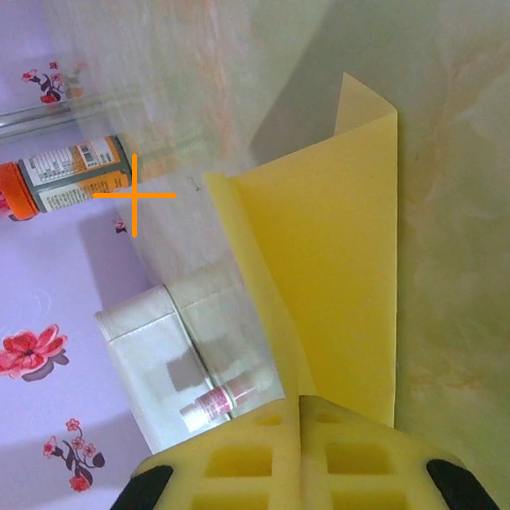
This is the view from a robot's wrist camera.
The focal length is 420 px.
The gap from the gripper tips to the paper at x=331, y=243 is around 4 centimeters.
